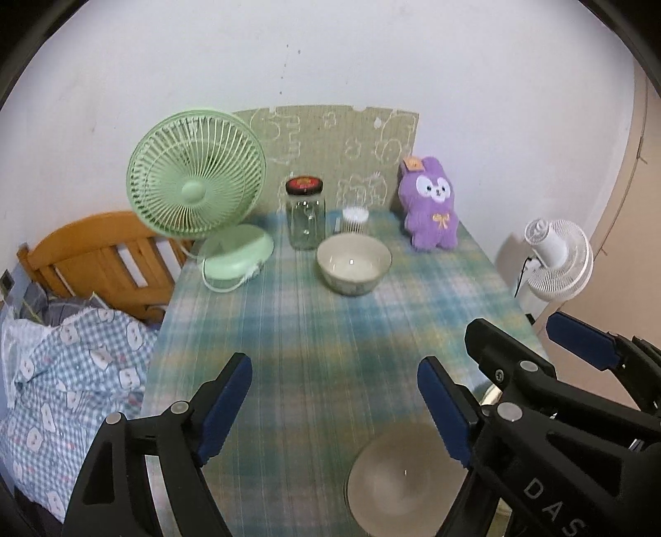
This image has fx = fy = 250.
### Along the viewing direction, how far away is pixel (208, 167)?
A: 88.6cm B: 156.6cm C: 50.1cm D: 28.3cm
D

### Is pixel (486, 191) more in the foreground than pixel (216, 317)?
A: No B: Yes
A

### Guess how far pixel (326, 314) is from the lens.
A: 26.3cm B: 10.2cm C: 42.2cm D: 16.4cm
C

